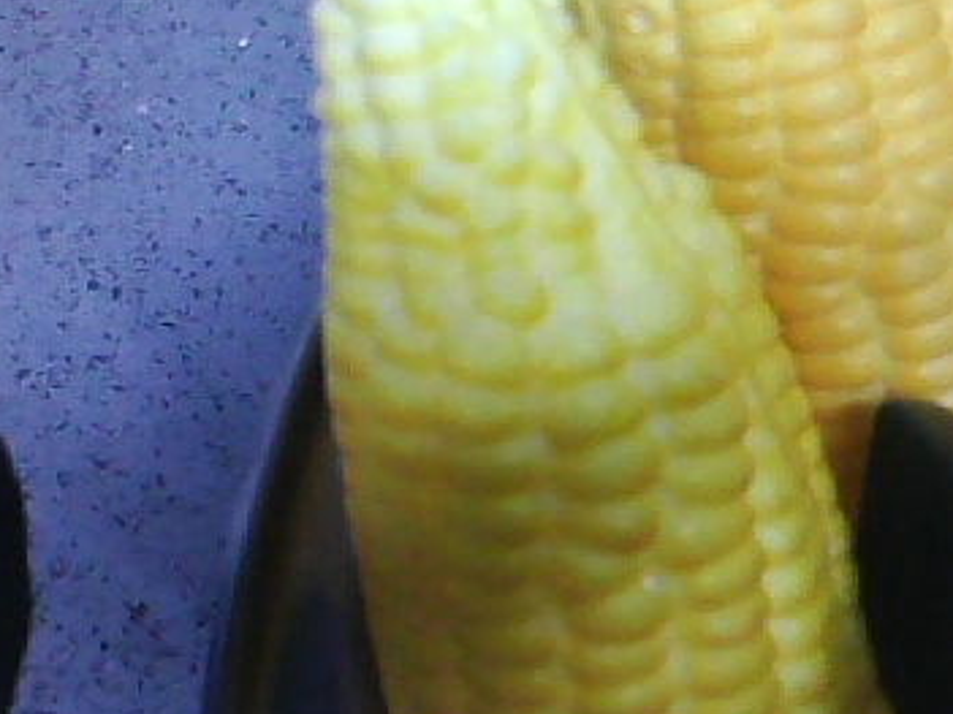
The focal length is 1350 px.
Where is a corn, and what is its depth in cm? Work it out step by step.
Location: (606, 541)
Edges: (347, 457), (771, 320)
Size in pixels = √((771 − 347)² + (457 − 320)²) = 446 px
Actual size ≈ 3.4 cm
Distance = focal length × actual size ÷ size in pixels = 1350 × 3.4 ÷ 446 = 10.3 cm
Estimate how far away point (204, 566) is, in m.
0.264
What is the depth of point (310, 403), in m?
0.139
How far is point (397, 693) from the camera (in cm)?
10.8
